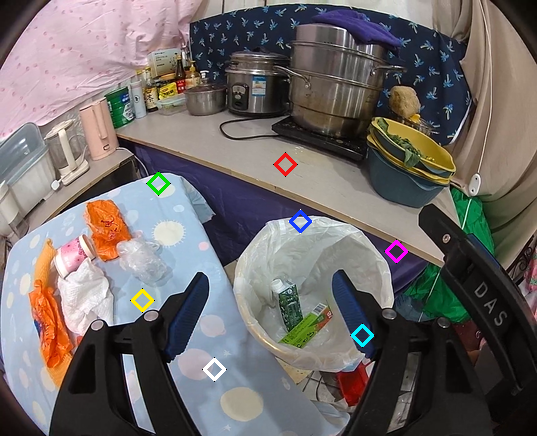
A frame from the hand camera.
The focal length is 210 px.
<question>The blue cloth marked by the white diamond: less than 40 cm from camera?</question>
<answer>Yes</answer>
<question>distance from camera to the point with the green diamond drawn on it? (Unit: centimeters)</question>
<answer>46.1 cm</answer>
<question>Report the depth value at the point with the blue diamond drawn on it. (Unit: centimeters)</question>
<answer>36.2 cm</answer>
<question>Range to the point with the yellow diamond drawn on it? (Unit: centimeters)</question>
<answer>26.0 cm</answer>
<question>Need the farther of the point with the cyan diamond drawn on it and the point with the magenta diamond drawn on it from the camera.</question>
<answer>The point with the magenta diamond drawn on it</answer>
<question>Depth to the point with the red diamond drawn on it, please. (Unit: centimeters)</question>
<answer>48.6 cm</answer>
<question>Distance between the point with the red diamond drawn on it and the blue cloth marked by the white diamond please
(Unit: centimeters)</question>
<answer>44.1 cm</answer>
